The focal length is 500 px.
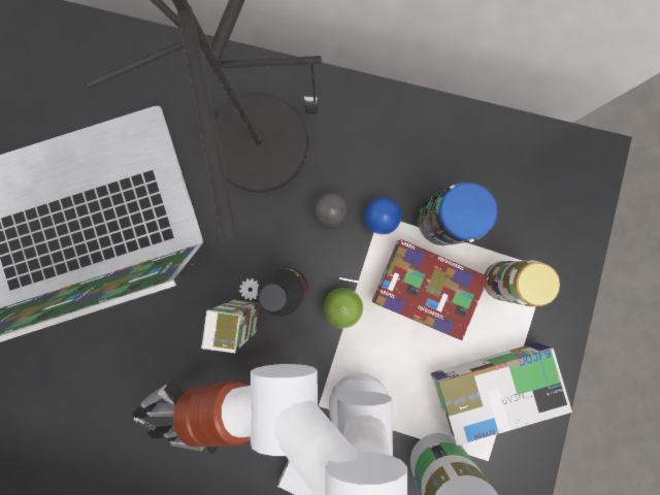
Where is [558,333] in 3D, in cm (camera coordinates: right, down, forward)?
(35.8, 13.5, 78.2)

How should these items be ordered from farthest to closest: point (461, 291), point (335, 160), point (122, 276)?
point (335, 160) > point (461, 291) > point (122, 276)

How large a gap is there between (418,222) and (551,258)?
21.8 cm

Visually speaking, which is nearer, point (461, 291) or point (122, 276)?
point (122, 276)

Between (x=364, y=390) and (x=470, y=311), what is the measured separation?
0.20m

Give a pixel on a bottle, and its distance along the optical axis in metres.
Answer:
(278,294), 0.550 metres

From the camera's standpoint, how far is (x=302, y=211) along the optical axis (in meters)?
0.79

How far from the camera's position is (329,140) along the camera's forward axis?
78.9 centimetres

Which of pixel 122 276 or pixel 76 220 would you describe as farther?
pixel 76 220

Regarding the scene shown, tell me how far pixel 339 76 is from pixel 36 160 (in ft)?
1.61

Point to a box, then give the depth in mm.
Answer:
[500, 393], 720 mm

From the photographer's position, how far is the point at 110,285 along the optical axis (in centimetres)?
65.4

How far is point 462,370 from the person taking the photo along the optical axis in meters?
0.74

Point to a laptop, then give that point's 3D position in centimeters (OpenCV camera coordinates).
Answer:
[92, 222], at (-36.7, -3.9, 77.0)

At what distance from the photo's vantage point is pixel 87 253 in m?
0.77

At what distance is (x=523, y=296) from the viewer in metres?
0.65

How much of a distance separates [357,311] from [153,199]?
1.174 feet

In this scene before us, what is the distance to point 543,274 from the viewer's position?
2.121 feet

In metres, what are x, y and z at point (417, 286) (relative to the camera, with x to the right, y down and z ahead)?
(0.129, 0.057, 0.736)

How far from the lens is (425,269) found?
2.417 feet

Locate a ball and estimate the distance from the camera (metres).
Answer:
[383, 216], 0.728 metres
